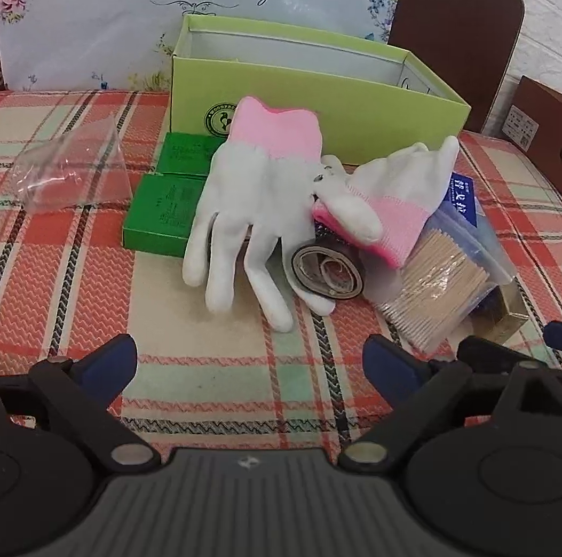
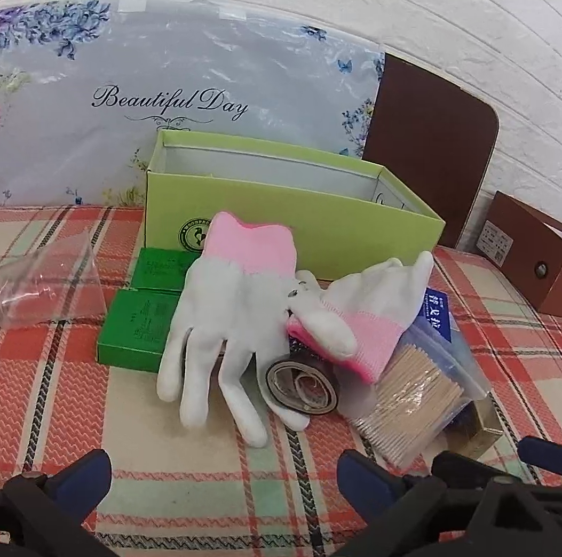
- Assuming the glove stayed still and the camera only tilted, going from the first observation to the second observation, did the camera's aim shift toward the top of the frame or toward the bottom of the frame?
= toward the top of the frame
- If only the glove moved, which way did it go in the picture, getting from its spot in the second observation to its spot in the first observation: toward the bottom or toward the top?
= toward the top
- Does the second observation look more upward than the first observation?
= yes
